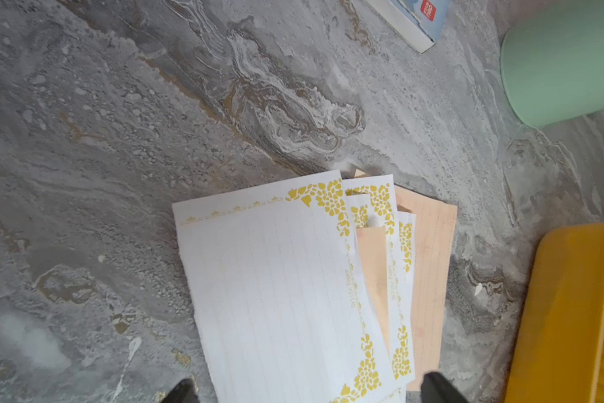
<question>is the gripper right of the yellow tub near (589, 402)</question>
<answer>No</answer>
<question>How far must the jaws travel forward to reach the level of the yellow tub? (in cm)</question>
<answer>6.7 cm</answer>
<question>As the gripper's camera sees it, which way, up or down, to aim at the yellow tub?</question>
<answer>Down</answer>
